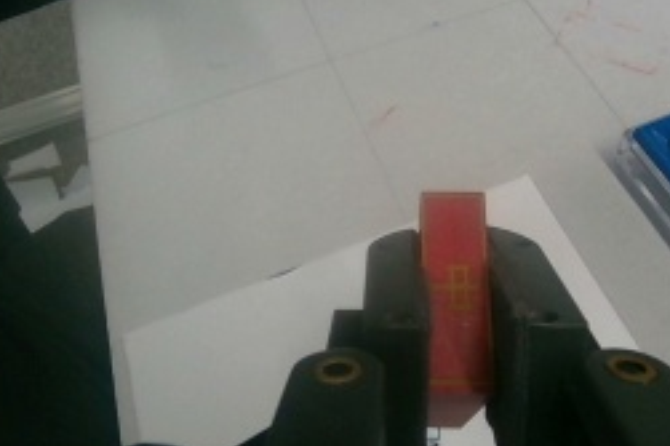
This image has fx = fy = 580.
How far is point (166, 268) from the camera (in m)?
0.20
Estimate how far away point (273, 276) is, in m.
0.20
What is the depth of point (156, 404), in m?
0.18
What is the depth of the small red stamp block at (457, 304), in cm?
10.1
